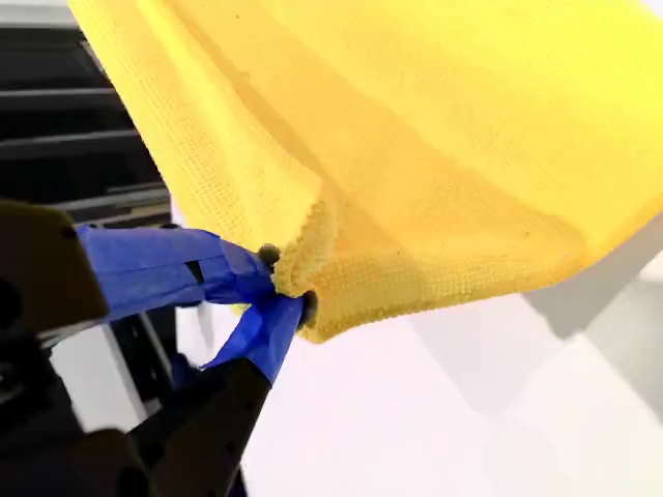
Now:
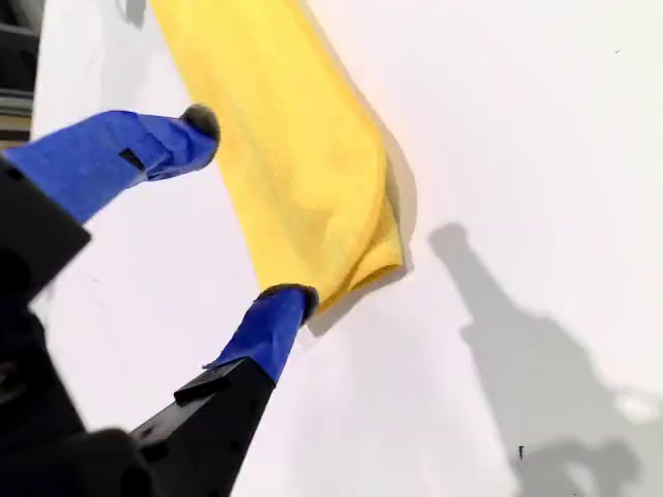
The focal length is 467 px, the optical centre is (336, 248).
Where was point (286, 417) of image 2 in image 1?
[552, 405]
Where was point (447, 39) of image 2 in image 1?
out of view
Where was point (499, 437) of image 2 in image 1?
out of view
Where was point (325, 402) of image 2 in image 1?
[622, 370]
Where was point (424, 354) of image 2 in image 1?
out of view
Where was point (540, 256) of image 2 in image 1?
out of view
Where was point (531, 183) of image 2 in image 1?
out of view
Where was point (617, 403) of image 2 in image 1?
out of view
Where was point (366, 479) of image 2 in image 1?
out of view
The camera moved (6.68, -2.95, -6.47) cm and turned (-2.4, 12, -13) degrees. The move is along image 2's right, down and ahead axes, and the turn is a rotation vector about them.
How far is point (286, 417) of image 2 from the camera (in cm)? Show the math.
Same point in image 1: (552, 405)
Lens distortion: small
Corrected for the turn = (552, 405) rotated by (2.4, -12, 13) degrees = (406, 405)
Disparity in x = 406 − 286 = 120 px
Pixels from centre = 406 − 336 = 70 px
Depth = (focal length × move right − pixels from centre × move ahead) ÷ disparity = (467 × 6.68 − 70 × (-6.47)) ÷ 120 = (3119.56 − (-452.9)) ÷ 120 = 3572.46 ÷ 120 = 29.8 cm
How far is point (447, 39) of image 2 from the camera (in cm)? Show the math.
Same point in image 1: out of view, so can't triangulate
Estimated depth ≈ 20.1 cm
